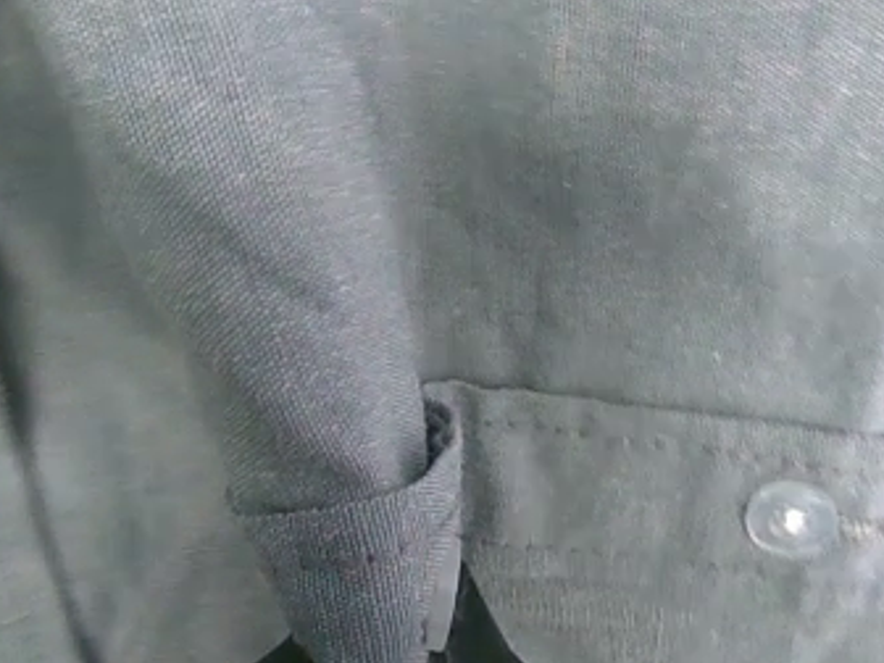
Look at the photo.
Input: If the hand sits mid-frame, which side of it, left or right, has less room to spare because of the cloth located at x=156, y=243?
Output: Left.
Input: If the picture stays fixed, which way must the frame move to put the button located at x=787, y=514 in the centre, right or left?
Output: Right.
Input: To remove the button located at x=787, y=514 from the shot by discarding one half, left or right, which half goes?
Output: Right.
